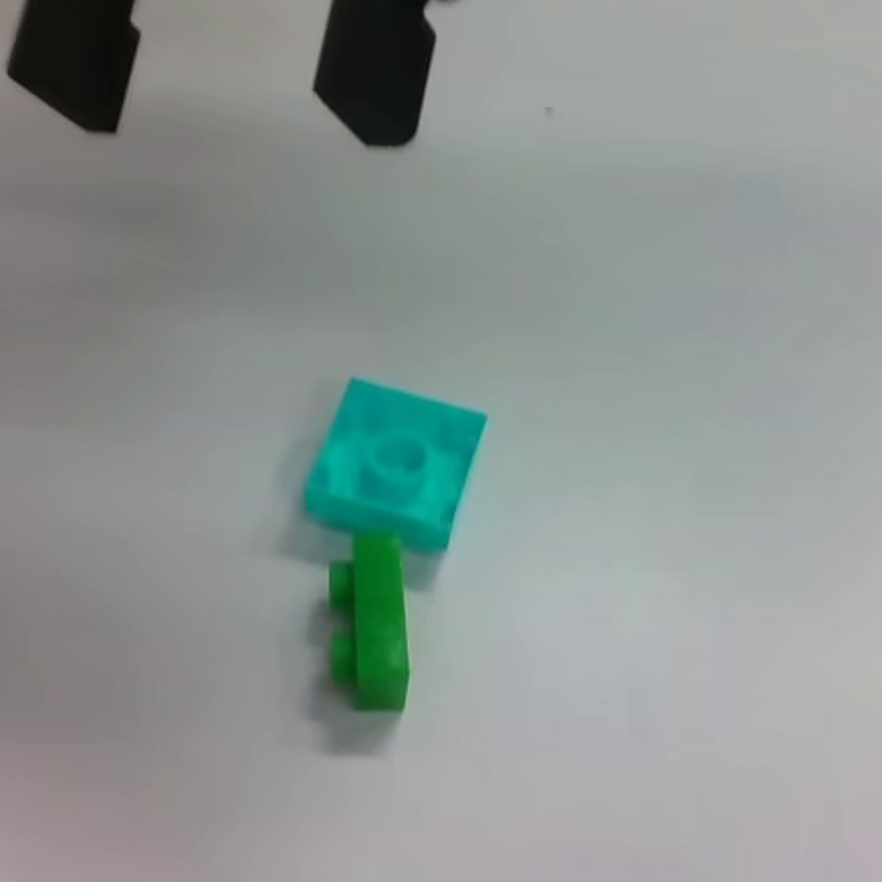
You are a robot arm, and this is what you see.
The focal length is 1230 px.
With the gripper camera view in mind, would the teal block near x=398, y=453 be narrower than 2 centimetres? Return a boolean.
false
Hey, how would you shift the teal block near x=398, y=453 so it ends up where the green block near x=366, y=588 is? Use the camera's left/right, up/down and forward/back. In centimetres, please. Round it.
1 centimetre left, 2 centimetres down, 3 centimetres back
